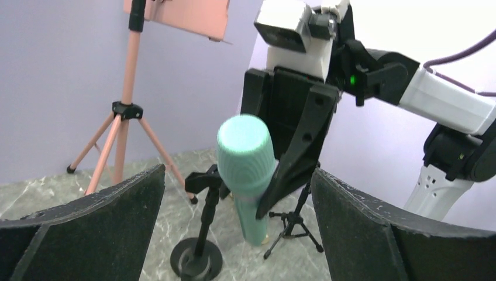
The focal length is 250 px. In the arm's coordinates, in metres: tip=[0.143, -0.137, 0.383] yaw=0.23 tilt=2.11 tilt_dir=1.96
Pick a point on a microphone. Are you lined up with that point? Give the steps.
Microphone: pixel (245, 158)
Spot straight below the gripper: below the image
Gap right in the image ≈ 0.005 m
Gap up in the image ≈ 0.018 m
Image right, in the arm's axes = (cos(yaw), sin(yaw)) = (cos(0.23), sin(0.23)) = (0.974, 0.228)
Image up, in the arm's axes = (-sin(yaw), cos(yaw)) = (-0.228, 0.974)
Move = gap right × image right + gap up × image up = 0.005 × (0.974, 0.228) + 0.018 × (-0.228, 0.974) = (0.001, 0.019) m
New position = tip + move = (0.143, -0.137) + (0.001, 0.019) = (0.144, -0.118) m
Distance to move = √(0.001² + 0.019²) = 0.019 m
Lined up (within 0.02 m)? 0.019 < 0.02, so yes
